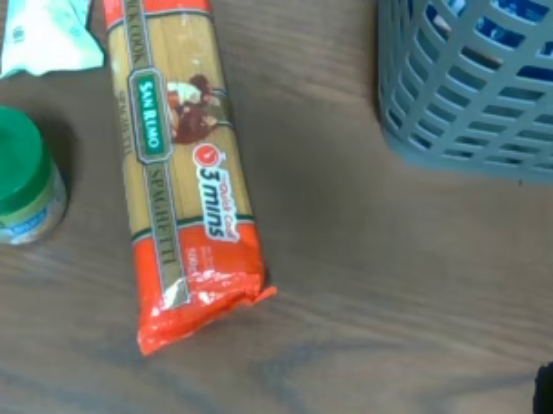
### Camera distance of pixel (77, 307)? Answer in a sentence.
The distance between the camera and pixel (77, 307) comes out to 15.7 in.

### Camera distance of pixel (295, 282)? Answer in a sentence.
The distance between the camera and pixel (295, 282) comes out to 16.8 in.

### Camera distance of pixel (251, 307)? Answer in a sentence.
The distance between the camera and pixel (251, 307) comes out to 16.4 in.

### Camera distance of pixel (137, 2)? Answer in a sentence.
The distance between the camera and pixel (137, 2) comes out to 18.2 in.

### Camera distance of pixel (388, 177)? Answer in a sentence.
The distance between the camera and pixel (388, 177) comes out to 18.4 in.

### Camera distance of pixel (217, 75)? Answer in a sentence.
The distance between the camera and pixel (217, 75) comes out to 17.7 in.

